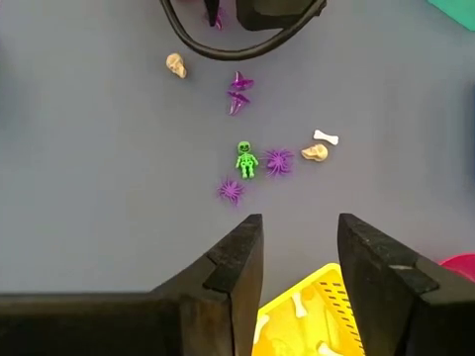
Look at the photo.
The sideways correction needed to align the end effector with the yellow tray at (306, 327) is 18 mm to the right.
The left-right offset of the skull at (174, 59) with respect to the end effector is 105 mm to the left.
To line up with the bone at (319, 134), the gripper must shift right.
Counting only the direction the gripper points, the green skeleton at (246, 161) is ahead of the jaw tips by 189 mm.
In gripper coordinates, the vertical delta from the gripper's pointing axis to the skull at (174, 59) is 52 mm up.
For the fingertips to be even with the bone at (319, 134), the arm must advance 219 mm.
In this image, the green skeleton at (246, 161) sits on the gripper's left.
For the fingertips to be even with the yellow tray at (306, 327), the arm must advance 125 mm.
